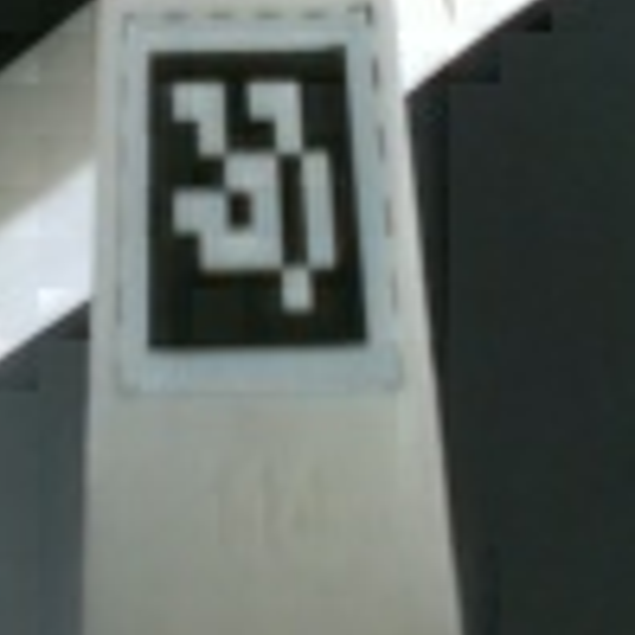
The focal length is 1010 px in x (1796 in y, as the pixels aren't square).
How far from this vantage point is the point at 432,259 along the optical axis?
10.65 inches

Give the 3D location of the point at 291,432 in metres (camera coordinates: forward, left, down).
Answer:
(0.081, 0.002, 0.005)

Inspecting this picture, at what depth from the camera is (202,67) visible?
0.09m

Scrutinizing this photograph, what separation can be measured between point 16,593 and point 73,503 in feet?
0.12

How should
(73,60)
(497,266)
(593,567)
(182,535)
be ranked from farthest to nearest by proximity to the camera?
(593,567) > (497,266) > (73,60) > (182,535)

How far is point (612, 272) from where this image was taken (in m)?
0.28

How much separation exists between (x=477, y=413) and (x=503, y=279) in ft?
0.11

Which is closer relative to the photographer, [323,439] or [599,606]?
[323,439]

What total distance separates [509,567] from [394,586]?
272mm

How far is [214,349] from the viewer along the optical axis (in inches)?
3.22

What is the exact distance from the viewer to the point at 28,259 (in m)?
0.21

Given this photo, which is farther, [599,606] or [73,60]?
[599,606]

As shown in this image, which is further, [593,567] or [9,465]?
[593,567]

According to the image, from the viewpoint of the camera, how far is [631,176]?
26.4cm

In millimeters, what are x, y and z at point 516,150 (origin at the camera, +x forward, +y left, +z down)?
(255, -48, -23)

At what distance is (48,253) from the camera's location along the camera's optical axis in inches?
8.33

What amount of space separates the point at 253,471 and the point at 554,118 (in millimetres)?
186

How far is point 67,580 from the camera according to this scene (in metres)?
0.32

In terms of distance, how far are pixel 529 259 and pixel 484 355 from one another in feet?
0.08

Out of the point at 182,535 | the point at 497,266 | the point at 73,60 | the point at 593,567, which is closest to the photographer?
the point at 182,535

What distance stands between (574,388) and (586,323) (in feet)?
0.05

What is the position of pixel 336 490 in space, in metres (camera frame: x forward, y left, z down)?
(0.080, -0.001, 0.008)

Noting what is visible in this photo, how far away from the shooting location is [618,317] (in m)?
0.29
